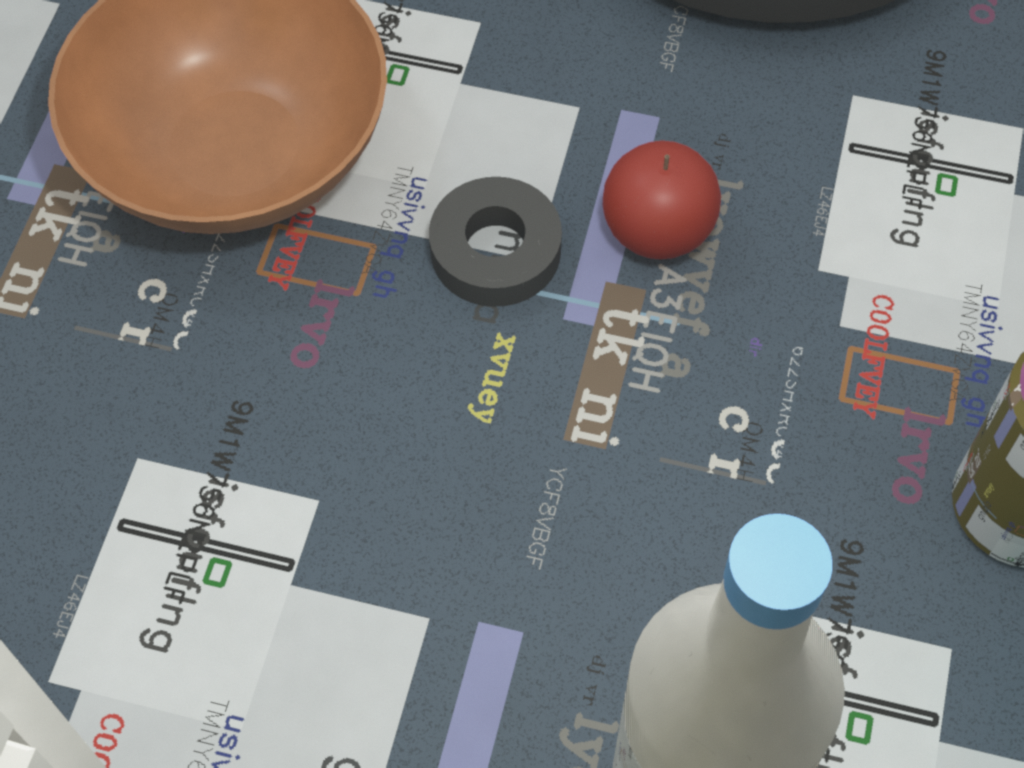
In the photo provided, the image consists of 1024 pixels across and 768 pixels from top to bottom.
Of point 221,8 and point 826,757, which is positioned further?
point 221,8

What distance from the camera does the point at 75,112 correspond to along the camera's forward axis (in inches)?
35.09

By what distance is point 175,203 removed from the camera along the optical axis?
0.900 m

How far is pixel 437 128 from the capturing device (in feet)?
3.062

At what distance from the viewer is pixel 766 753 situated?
559 mm

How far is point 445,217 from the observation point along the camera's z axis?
34.73 inches

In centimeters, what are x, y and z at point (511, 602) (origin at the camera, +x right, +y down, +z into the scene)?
(0.0, 10.5, 80.0)

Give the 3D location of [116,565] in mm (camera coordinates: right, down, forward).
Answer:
(-193, 88, 810)

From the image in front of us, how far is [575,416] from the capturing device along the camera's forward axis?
2.779 ft

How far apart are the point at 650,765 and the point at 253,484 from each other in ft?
1.008

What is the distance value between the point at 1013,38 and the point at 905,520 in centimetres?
31.7

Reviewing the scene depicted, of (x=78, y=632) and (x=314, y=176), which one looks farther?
(x=314, y=176)

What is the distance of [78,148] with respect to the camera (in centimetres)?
87.8

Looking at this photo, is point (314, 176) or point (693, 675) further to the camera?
point (314, 176)

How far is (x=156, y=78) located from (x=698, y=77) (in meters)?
0.307

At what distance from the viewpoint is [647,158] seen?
854 mm

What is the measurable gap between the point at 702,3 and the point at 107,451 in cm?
41.5
